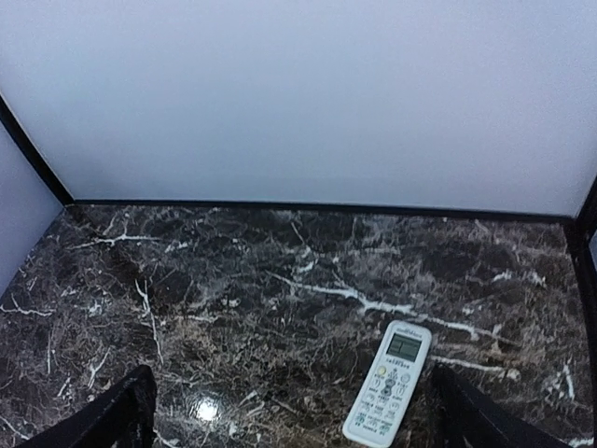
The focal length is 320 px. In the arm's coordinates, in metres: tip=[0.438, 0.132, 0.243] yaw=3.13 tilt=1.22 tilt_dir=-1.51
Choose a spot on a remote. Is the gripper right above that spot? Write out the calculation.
Remote: at (376, 415)
Going straight down, the gripper lands at: (342, 442)
Gap right in the image ≈ 0.034 m
Gap up in the image ≈ 0.020 m
Image right, in the arm's axes = (cos(yaw), sin(yaw)) = (cos(3.13), sin(3.13)) = (-1.000, 0.012)
Image up, in the arm's axes = (-sin(yaw), cos(yaw)) = (-0.012, -1.000)
Move = gap right * image right + gap up * image up = 0.034 * (-1.000, 0.012) + 0.020 * (-0.012, -1.000) = (-0.034, -0.020) m
New position = tip + move = (0.438, 0.132) + (-0.034, -0.020) = (0.404, 0.112) m
Distance to move = sqrt((-0.034)^2 + (-0.020)^2) = 0.039 m
Lined up (within 0.02 m)? 0.039 >= 0.02, so no
